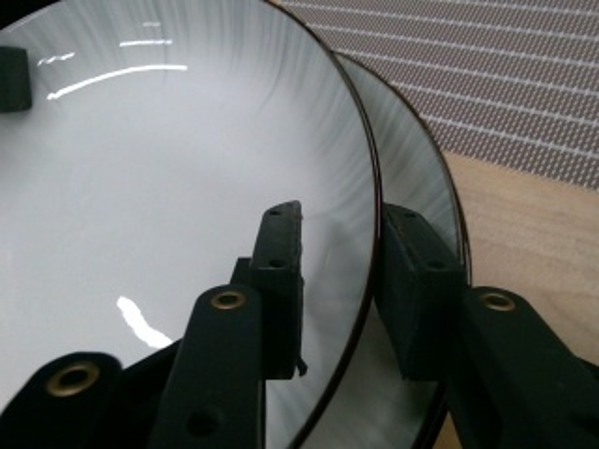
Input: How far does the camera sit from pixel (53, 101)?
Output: 16.5 centimeters
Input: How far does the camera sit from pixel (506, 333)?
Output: 6.2 centimeters
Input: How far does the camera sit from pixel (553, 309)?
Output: 11.7 centimeters
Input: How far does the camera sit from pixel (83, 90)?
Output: 16.5 centimeters
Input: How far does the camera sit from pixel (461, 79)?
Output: 16.2 centimeters
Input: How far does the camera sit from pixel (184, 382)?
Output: 5.4 centimeters
